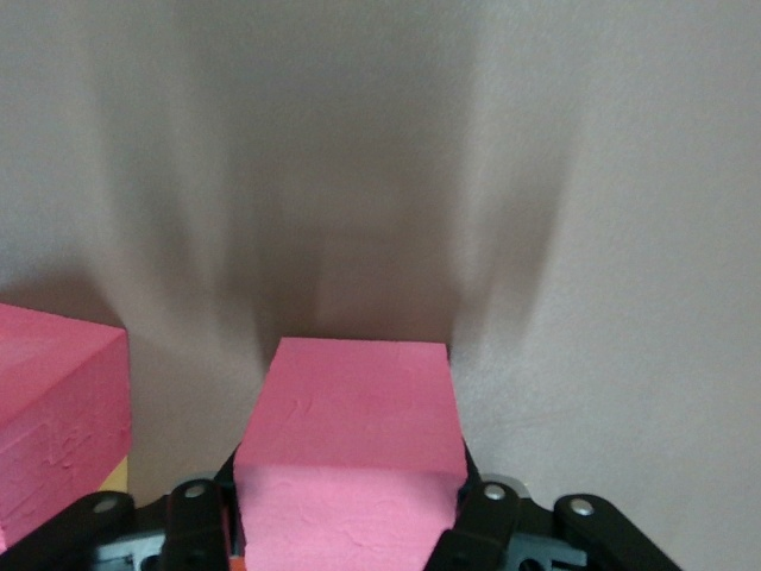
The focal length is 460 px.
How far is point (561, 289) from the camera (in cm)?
15.4
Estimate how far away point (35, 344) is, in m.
0.155
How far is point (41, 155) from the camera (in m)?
0.150
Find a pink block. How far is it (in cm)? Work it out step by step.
Pixel: (350, 458)
Edges: (237, 454), (463, 454)
Size in the image = 463 - 237 = 226 px
Actual size ≈ 5.6 cm
Depth = focal length × actual size / size in the image = 460 × 5.6 / 226 = 11.4 cm
